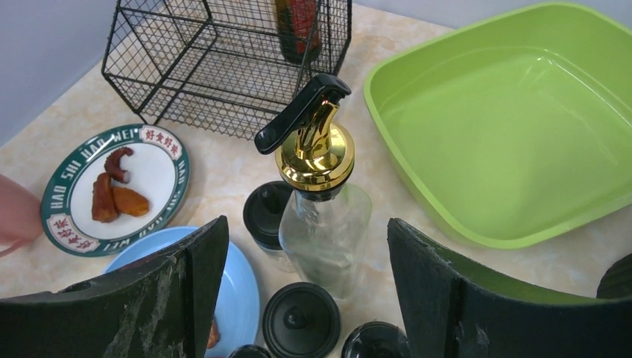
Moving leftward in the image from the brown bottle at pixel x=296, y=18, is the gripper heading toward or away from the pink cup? toward
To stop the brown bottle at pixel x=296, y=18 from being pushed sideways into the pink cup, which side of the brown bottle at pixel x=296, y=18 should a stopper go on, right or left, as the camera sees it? left
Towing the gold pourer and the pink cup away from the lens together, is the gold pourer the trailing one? yes
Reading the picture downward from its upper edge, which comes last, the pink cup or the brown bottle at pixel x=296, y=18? the pink cup
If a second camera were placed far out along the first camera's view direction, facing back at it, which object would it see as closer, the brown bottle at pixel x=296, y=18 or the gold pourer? the brown bottle
